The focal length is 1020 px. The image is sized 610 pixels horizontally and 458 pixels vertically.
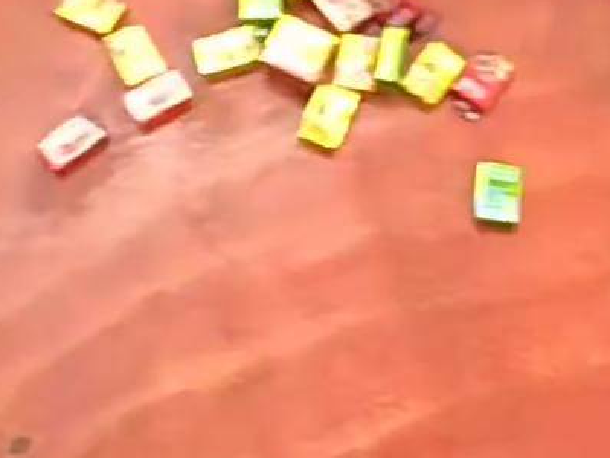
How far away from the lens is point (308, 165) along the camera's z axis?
1.389 ft

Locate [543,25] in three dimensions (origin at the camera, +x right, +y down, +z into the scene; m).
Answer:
(0.104, -0.089, 0.443)

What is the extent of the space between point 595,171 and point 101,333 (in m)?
0.212

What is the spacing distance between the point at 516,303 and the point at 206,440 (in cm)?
13.2

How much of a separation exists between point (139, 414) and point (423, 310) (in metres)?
0.118

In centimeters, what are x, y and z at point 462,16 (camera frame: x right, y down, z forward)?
(6.9, -9.3, 44.2)

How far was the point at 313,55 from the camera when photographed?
43.0 centimetres

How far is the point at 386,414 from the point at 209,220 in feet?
0.342

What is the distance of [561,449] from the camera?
39.6 centimetres

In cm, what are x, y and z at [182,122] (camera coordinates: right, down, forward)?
(-5.2, -4.5, 42.6)

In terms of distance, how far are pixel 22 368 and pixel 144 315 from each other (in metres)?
0.052

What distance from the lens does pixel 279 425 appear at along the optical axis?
0.400m

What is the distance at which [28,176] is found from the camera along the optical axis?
419 millimetres

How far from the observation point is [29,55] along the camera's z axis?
433 mm

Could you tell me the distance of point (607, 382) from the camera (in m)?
0.398

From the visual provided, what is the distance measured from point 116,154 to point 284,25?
3.55 inches

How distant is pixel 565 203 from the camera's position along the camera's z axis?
0.419 meters

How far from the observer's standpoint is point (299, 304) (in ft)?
1.341
